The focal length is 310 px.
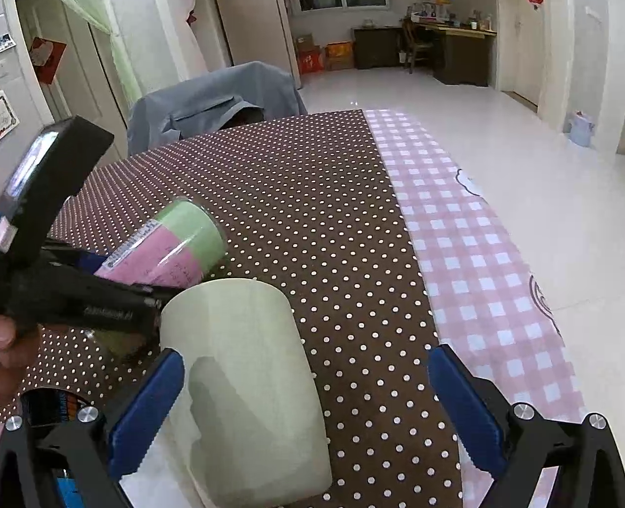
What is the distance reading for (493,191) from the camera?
1443 mm

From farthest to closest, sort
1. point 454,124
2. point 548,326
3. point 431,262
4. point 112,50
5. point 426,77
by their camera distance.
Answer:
1. point 426,77
2. point 454,124
3. point 112,50
4. point 431,262
5. point 548,326

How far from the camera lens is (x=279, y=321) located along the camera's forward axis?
14.2cm

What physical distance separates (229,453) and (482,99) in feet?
11.40

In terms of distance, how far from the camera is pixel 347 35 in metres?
3.69

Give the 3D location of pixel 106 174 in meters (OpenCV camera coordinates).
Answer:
(-0.422, -0.169, 0.514)

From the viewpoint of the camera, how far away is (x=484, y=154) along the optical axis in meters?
1.72

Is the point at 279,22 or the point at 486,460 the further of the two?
the point at 279,22

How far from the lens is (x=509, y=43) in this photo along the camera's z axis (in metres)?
2.32

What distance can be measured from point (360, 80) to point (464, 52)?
1324 millimetres

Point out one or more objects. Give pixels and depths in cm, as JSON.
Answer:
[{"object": "grey-covered chair", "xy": [211, 102], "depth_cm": 69.8}, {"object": "brown polka-dot cloth", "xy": [319, 216], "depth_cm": 29.0}, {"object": "pale green mug", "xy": [250, 389], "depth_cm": 11.3}, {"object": "pink checked strip", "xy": [478, 255], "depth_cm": 22.7}]

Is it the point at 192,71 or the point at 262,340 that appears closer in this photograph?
the point at 262,340

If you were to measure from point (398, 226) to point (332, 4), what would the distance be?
187.93 inches

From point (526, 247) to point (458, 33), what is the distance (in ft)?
9.39

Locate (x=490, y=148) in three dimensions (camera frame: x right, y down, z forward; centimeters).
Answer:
(123.6, -73.7, 178.1)

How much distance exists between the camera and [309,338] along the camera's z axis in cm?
19.9

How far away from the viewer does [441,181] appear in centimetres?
30.6

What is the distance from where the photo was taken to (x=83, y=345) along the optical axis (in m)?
0.22
